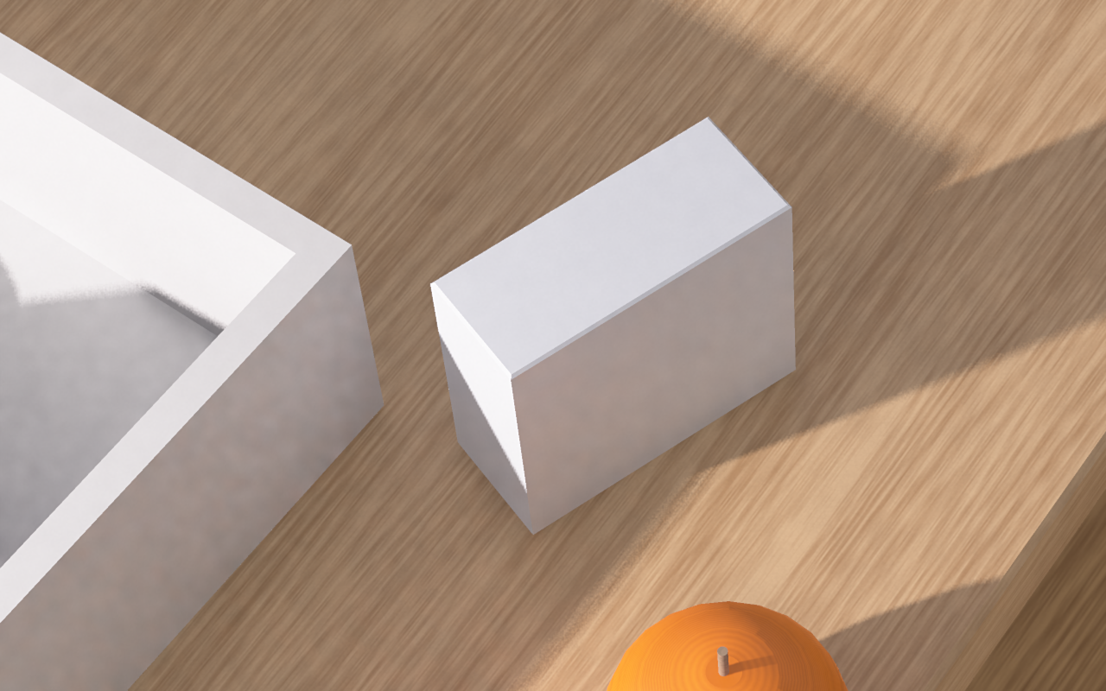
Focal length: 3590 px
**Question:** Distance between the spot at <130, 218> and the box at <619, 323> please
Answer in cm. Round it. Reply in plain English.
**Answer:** Straight line: 15 centimeters.

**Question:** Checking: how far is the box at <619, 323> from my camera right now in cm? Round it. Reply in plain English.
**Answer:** Around 88 centimeters.

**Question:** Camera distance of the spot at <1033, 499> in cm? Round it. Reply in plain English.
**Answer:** Around 93 centimeters.

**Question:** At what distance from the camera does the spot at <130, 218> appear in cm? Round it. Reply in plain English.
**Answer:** 95 centimeters.

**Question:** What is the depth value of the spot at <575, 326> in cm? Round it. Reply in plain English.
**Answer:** Around 88 centimeters.

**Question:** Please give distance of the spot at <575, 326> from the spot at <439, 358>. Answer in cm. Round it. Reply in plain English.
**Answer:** I get 10 centimeters.

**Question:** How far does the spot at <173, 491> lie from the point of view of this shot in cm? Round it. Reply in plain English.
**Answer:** About 88 centimeters from the camera.

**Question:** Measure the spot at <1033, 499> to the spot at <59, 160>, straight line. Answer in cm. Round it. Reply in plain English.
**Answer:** Roughly 27 centimeters in a straight line.

